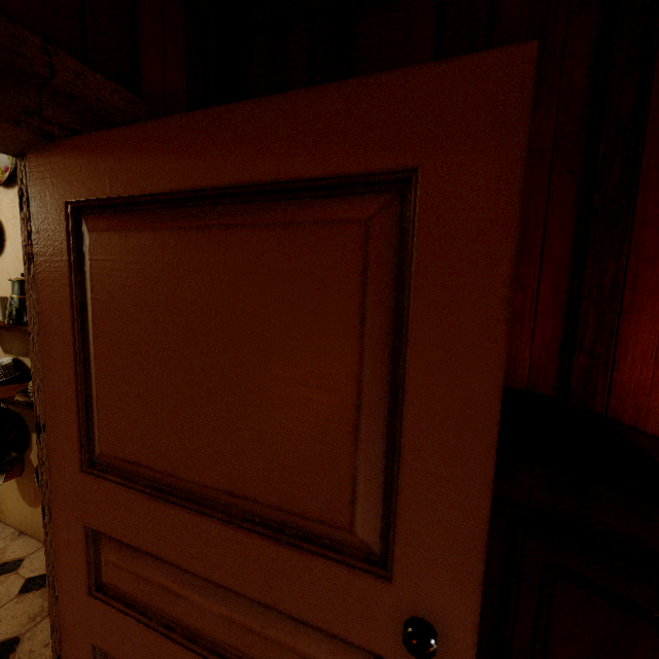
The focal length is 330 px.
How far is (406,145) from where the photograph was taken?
1.63 feet

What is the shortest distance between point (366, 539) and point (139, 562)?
2.10 ft

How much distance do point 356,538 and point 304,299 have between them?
44 cm

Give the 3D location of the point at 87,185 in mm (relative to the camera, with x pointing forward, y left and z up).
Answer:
(761, 560, 332)

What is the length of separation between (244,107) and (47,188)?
0.59 metres

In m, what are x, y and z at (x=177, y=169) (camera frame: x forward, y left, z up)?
(0.66, 0.30, 0.32)

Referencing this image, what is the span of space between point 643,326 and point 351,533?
102 cm

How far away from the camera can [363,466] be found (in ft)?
1.91

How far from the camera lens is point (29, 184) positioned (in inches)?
33.0

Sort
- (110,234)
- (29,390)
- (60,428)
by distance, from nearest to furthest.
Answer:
1. (110,234)
2. (60,428)
3. (29,390)

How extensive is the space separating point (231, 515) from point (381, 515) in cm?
34

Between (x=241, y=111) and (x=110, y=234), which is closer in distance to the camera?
(x=241, y=111)

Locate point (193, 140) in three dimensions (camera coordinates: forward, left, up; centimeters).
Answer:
(64, 27, 37)

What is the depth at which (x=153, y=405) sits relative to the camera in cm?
75

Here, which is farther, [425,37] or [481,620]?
[425,37]

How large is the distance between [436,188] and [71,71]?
0.90 metres

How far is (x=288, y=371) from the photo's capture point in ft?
2.01

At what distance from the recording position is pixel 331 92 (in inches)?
20.9

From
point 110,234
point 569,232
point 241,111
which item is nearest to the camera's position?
point 241,111

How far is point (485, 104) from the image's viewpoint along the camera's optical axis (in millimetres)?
455

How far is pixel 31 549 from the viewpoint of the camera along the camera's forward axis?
7.23ft

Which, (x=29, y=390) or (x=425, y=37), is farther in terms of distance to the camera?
(x=29, y=390)

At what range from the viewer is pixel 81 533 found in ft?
2.96
